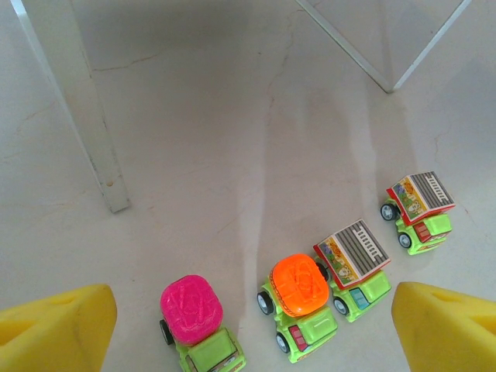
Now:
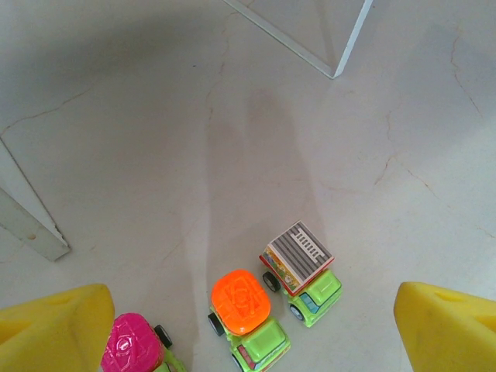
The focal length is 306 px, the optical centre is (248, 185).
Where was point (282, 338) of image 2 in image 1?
[335, 326]
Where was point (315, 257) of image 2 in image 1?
[374, 256]
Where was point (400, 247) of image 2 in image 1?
[438, 264]
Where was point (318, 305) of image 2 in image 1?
[369, 302]
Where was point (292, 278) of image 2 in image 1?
[350, 272]
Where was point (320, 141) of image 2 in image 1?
[372, 149]
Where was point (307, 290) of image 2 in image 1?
[361, 285]
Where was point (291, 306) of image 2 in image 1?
[336, 299]
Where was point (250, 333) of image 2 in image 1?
[307, 316]
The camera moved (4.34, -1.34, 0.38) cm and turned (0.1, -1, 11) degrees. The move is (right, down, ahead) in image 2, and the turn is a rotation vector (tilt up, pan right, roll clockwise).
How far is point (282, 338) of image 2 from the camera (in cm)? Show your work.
Match in image 1: (335, 326)
Lens distortion: small
Corrected for the turn = (335, 326) rotated by (-0.1, 1, -11) degrees = (366, 308)
Disparity in x = 366 - 282 = 84 px
Pixels from centre = 366 - 248 = 118 px
Depth = (focal length · move right - pixels from centre · move ahead) / disparity = (306 · 4.34 - 118 · 0.38) / 84 = (1328.04 - 44.84) / 84 = 1283.2 / 84 = 15.3 cm
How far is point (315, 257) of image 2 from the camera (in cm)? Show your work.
Match in image 1: (374, 256)
Lens distortion: small
Corrected for the turn = (374, 256) rotated by (-0.1, 1, -11) degrees = (392, 231)
Disparity in x = 392 - 315 = 77 px
Pixels from centre = 392 - 248 = 144 px
Depth = (focal length · move right - pixels from centre · move ahead) / disparity = (306 · 4.34 - 144 · 0.38) / 77 = (1328.04 - 54.72) / 77 = 1273.32 / 77 = 16.5 cm
